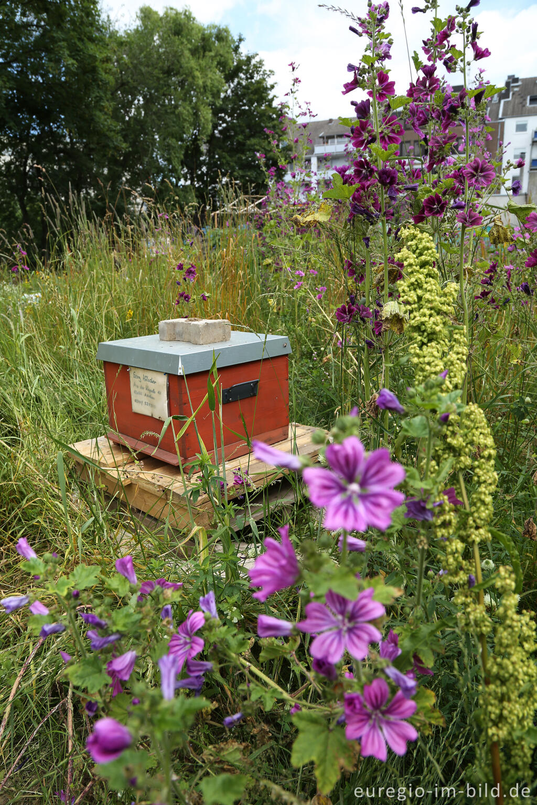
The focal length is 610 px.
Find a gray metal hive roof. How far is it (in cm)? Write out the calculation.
Location: (192, 352)
Endpoints: (96, 356), (290, 348)
Size in pixels = √((290 − 96)² + (356 − 348)²) = 194 px
Physical size ≈ 60.4 cm
Depth = focal length × physical size ÷ size in pixels = 610 × 60.4 ÷ 194 = 189.9 cm
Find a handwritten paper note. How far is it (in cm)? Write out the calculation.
Location: (149, 393)
Endpoints: (139, 369), (162, 421)
Size in pixels = √((162 − 139)² + (421 − 369)²) = 57 px
Physical size ≈ 18.0 cm
Depth = focal length × physical size ÷ size in pixels = 610 × 18.0 ÷ 57 = 192.6 cm
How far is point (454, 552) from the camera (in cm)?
101.5
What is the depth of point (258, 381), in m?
1.994
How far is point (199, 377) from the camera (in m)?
1.849
